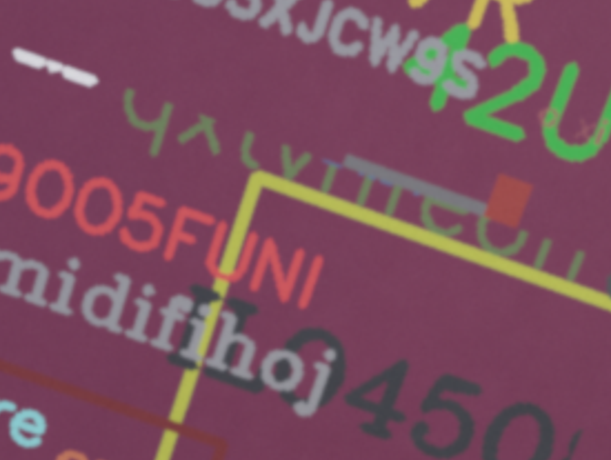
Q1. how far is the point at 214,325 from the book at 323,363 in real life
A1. 1.6 cm

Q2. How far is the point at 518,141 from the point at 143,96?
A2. 5.1 cm

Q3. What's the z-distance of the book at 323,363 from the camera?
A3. 17.4 cm

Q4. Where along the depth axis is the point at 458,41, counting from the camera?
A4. 16.5 cm

